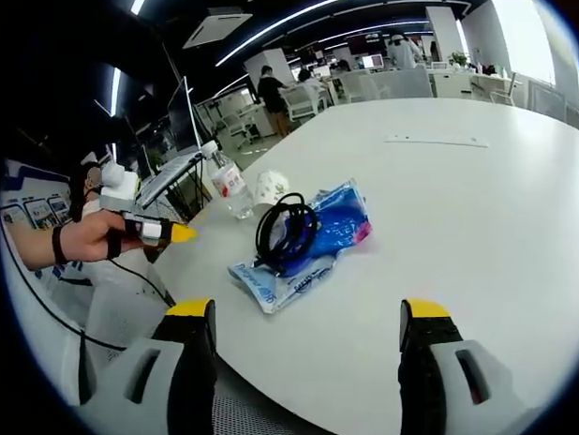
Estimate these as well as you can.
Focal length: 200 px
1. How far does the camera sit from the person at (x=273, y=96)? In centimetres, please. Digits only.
306.1
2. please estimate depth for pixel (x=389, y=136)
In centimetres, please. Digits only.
47.4
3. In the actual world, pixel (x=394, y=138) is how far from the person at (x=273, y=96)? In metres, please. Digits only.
3.313
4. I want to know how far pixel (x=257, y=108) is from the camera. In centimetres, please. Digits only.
386.9
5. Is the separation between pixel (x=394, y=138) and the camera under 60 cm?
yes
